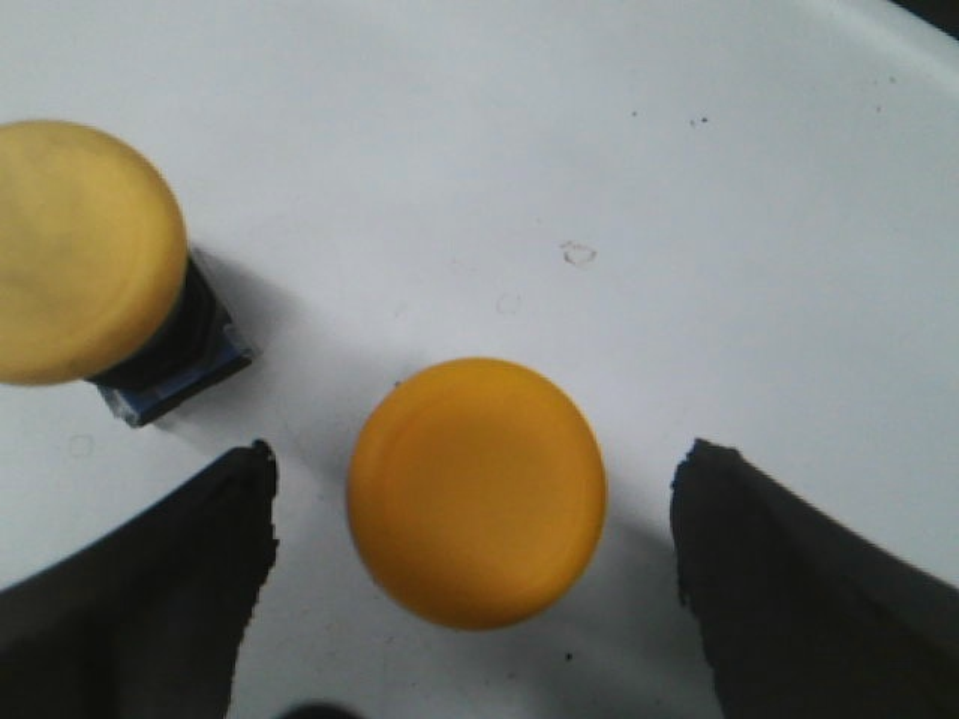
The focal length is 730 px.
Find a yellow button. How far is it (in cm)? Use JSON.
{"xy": [92, 223], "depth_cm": 10.4}
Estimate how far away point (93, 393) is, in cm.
17.1
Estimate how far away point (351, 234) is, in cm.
18.7
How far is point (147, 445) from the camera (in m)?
0.171
